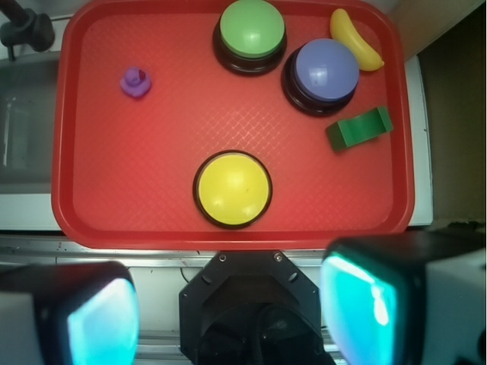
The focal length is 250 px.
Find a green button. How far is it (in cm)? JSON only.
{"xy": [253, 29], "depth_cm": 26.0}
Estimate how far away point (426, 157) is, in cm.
29.8
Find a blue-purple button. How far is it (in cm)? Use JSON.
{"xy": [325, 68], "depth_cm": 25.7}
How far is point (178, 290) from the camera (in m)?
0.277
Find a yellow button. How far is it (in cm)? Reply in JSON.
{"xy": [232, 189], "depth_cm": 24.6}
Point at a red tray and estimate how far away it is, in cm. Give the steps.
Position in the image: (229, 238)
Edge pixels: (55, 125), (409, 125)
Apparent size = 409 - 55 = 354 px
True size ≈ 40.3 cm
Depth = focal length * true size / apparent size = 250 * 40.3 / 354 = 28.5 cm
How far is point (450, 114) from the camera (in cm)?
26.7
